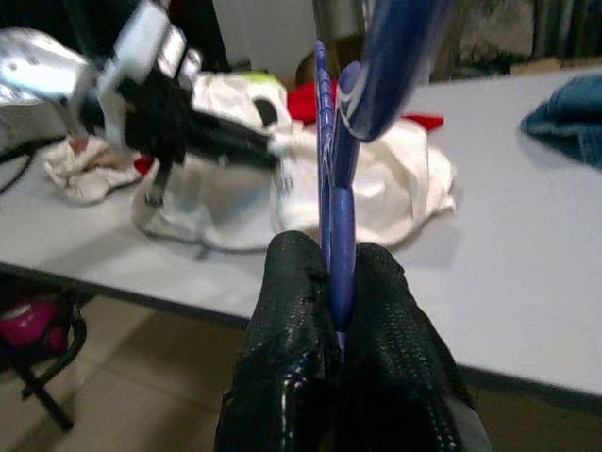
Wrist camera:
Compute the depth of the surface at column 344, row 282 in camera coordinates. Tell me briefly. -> It's about 0.076 m away.
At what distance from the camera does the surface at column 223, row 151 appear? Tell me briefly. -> Its depth is about 0.298 m.
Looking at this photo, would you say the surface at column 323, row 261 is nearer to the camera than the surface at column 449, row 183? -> yes
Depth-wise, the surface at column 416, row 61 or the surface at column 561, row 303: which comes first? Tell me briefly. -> Closer: the surface at column 416, row 61
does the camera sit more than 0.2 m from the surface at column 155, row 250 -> yes
